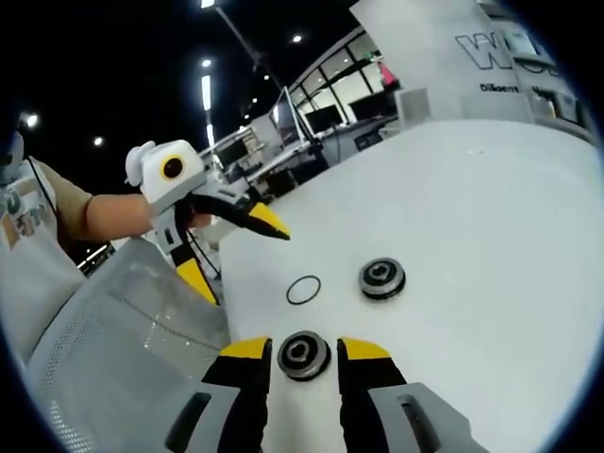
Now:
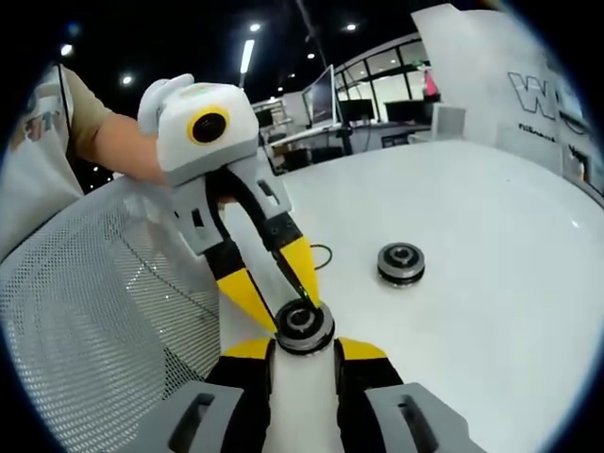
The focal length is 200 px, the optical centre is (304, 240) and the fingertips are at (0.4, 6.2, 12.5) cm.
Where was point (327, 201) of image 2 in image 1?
[309, 227]
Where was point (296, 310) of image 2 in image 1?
[294, 343]
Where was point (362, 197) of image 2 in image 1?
[341, 215]
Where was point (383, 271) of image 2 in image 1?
[366, 291]
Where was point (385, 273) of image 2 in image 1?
[368, 293]
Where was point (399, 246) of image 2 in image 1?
[377, 263]
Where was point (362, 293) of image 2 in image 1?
[352, 314]
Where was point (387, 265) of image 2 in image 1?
[368, 286]
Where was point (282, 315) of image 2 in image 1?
[283, 351]
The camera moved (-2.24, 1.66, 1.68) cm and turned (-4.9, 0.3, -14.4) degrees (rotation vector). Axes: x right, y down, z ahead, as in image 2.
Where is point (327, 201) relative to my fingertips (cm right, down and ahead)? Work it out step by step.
Match in image 1: (309, 227)
Lens distortion: small
Corrected for the turn = (309, 227) rotated by (4.9, -0.3, 14.4) degrees = (313, 211)
Parallax in x = 313 - 327 = -14 px
Pixels from centre = 313 - 304 = 9 px
Depth = (focal length * move right - pixels from centre * move ahead) / parallax = (200 * (-2.24) - 9 * 1.68) / (-14) = (-448 - 15.12) / (-14) = -463.12 / (-14) = 33.1 cm
Right of the camera = (x - centre x) * depth / focal length = (327 - 304) * 33.1 / 200 = 3.8 cm
Down from the camera = (y - centre y) * depth / focal length = (201 - 240) * 33.1 / 200 = -6.5 cm
Offset = (right, down, depth) - fingertips = (3.8, -6.5, 33.1) - (0.4, 6.2, 12.5) = (3.4, -12.7, 20.6) cm
Between the fingers? no
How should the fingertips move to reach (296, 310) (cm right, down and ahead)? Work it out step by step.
Match in image 1: (294, 343)
Lens distortion: too large to triangulate
Depth ≈ 13.3 cm
Right of the camera = (x - centre x) * depth / focal length = (296 - 304) * 13.3 / 200 = -0.5 cm
Down from the camera = (y - centre y) * depth / focal length = (310 - 240) * 13.3 / 200 = 4.7 cm
Offset = (right, down, depth) - fingertips = (-0.5, 4.7, 13.3) - (0.4, 6.2, 12.5) = (-0.9, -1.5, 0.8) cm
Between the fingers? maybe
